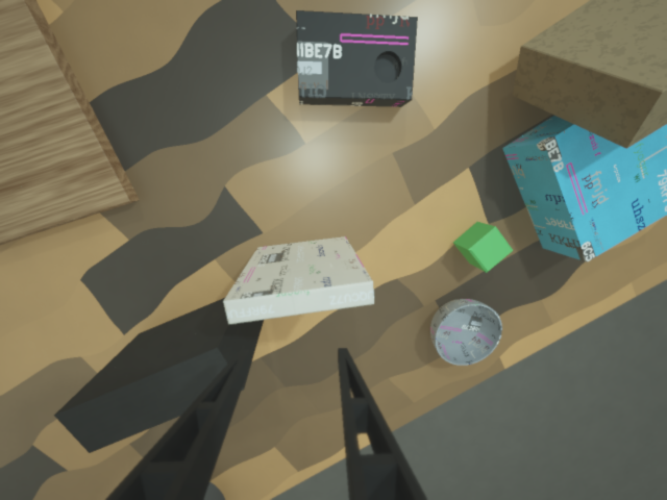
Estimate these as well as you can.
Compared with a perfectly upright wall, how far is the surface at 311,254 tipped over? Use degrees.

roughly 0°

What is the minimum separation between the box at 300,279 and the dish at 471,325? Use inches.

roughly 3.4 inches

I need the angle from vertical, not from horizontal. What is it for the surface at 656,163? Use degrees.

roughly 90°

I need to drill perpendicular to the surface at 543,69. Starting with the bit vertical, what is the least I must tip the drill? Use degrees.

roughly 90°

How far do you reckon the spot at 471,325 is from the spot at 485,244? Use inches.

roughly 3.1 inches

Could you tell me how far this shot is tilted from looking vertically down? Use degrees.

roughly 17°

